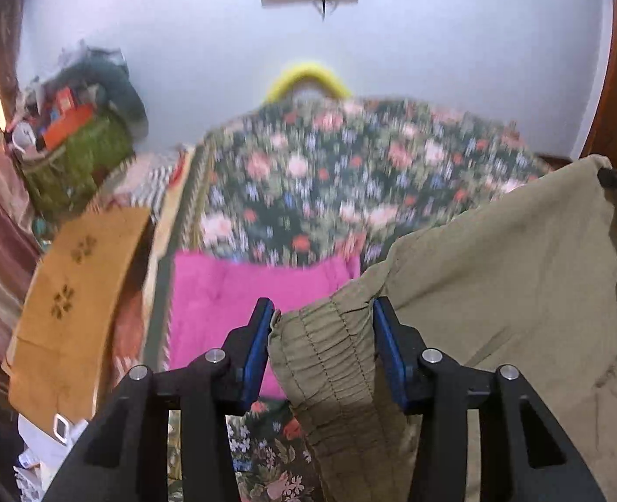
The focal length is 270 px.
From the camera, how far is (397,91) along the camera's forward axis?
44.10 inches

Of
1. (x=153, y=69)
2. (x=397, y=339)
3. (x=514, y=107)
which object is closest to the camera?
(x=397, y=339)

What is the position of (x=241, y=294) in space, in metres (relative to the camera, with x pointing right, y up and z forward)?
(-0.083, -0.054, 0.323)

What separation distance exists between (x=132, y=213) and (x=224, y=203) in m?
0.274

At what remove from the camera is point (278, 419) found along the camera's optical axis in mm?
256

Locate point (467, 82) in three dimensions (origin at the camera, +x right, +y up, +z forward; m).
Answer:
(0.845, 0.894, 1.037)

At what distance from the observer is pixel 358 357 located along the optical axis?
0.342 feet

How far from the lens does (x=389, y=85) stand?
3.597 feet

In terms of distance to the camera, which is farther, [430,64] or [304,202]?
[430,64]

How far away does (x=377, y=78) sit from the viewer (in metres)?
1.070

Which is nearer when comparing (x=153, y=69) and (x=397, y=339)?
(x=397, y=339)

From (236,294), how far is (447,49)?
1419mm

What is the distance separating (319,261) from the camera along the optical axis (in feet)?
1.293

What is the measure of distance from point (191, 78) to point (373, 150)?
1088mm

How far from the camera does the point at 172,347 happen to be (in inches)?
10.77

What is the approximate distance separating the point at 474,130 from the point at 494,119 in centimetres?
120.0

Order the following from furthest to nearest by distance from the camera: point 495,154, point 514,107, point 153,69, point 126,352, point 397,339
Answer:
point 514,107, point 153,69, point 495,154, point 126,352, point 397,339

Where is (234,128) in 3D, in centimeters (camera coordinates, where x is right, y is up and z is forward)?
(-16.1, 26.0, 52.0)

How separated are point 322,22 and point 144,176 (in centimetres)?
96.5

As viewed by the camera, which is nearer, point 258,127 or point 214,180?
point 214,180

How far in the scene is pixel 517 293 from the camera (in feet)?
0.452

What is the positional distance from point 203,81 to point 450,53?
1.237 meters

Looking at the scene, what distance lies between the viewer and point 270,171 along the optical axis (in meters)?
0.455
